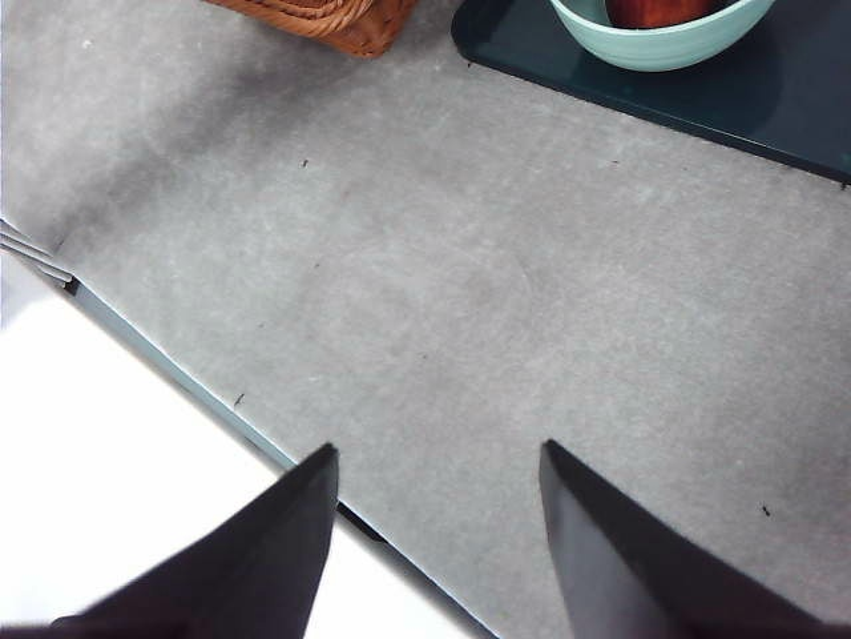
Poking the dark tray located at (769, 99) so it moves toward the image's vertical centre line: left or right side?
Right
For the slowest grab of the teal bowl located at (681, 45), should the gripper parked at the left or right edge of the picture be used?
Left
